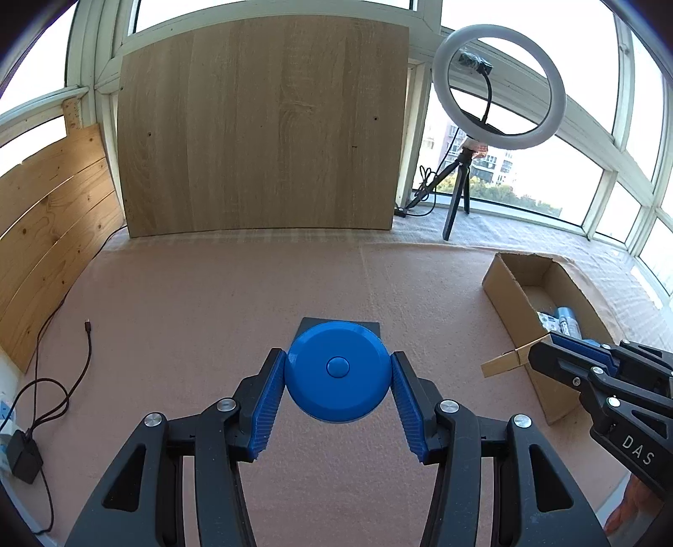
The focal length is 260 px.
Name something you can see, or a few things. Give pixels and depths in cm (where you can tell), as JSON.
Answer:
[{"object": "dark flat card", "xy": [372, 325]}, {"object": "pink felt-covered tabletop", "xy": [210, 303], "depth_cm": 31.4}, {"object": "open cardboard box", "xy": [513, 295], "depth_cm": 29.9}, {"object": "wooden clothespin", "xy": [507, 362], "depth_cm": 14.7}, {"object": "round blue plastic disc", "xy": [336, 370], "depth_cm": 11.0}]

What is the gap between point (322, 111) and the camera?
1.178 feet

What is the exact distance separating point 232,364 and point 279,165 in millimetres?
328

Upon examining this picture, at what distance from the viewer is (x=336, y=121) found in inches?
14.60

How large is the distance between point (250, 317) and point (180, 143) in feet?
1.13

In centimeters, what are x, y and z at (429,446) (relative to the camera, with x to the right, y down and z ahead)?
(2.8, 4.9, 6.5)

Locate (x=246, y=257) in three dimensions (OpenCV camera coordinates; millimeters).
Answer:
(-146, -47, 393)

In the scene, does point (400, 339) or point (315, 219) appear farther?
point (315, 219)

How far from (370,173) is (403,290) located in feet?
0.72

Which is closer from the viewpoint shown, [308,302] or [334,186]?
[308,302]

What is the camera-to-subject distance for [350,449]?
0.655ft

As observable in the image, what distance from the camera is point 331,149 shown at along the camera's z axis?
1.302 feet

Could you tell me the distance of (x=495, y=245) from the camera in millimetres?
499

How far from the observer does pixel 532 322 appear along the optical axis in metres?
0.26

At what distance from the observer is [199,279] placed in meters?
0.35

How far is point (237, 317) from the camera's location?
302 mm

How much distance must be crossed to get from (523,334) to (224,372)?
368 millimetres

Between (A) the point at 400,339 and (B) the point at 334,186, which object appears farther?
(B) the point at 334,186
